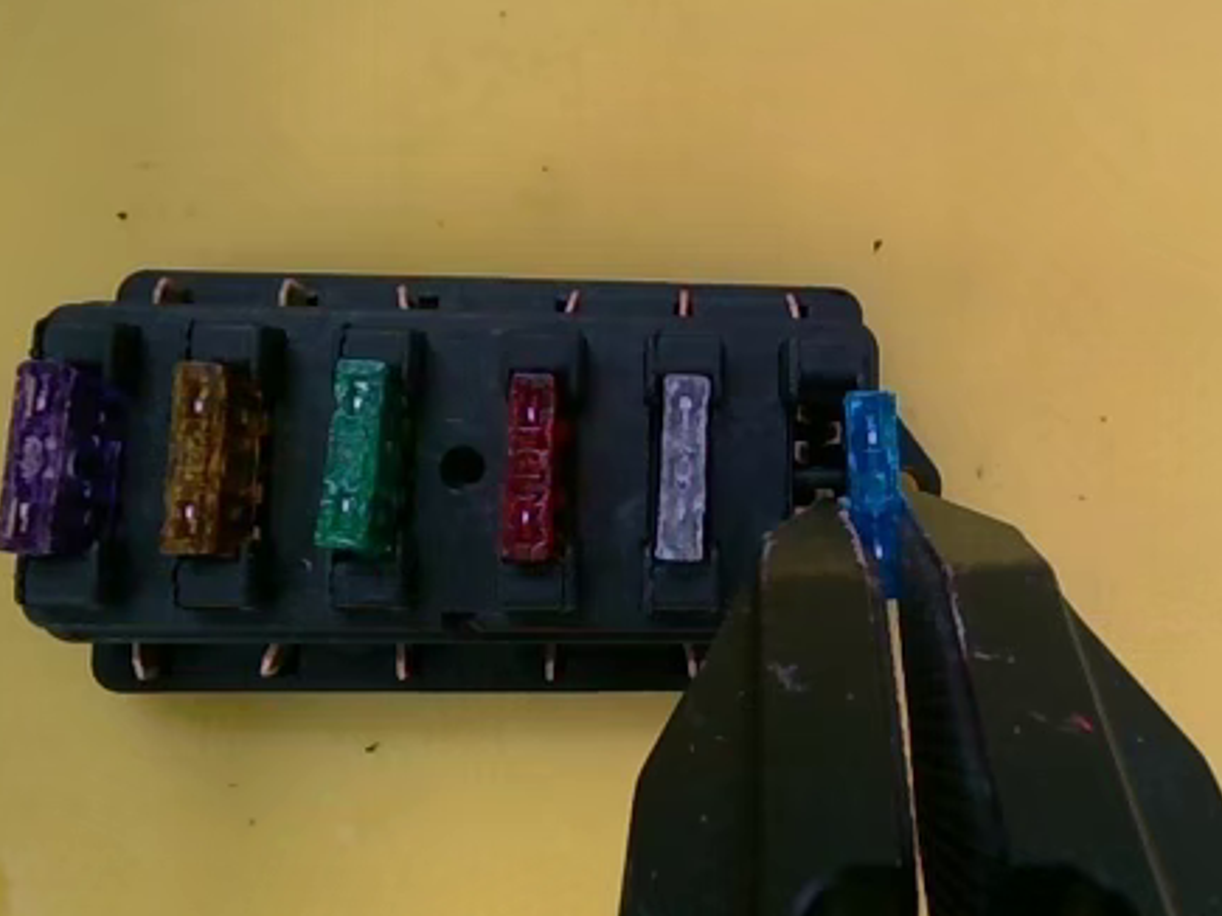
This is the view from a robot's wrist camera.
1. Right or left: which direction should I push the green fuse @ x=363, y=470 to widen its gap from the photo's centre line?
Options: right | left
left
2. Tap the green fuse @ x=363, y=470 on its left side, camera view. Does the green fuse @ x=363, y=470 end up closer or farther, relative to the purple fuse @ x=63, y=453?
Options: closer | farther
farther
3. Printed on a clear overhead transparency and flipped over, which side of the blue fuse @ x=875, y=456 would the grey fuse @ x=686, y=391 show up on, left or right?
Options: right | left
right
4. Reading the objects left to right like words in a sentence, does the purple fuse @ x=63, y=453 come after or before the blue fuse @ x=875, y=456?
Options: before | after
before
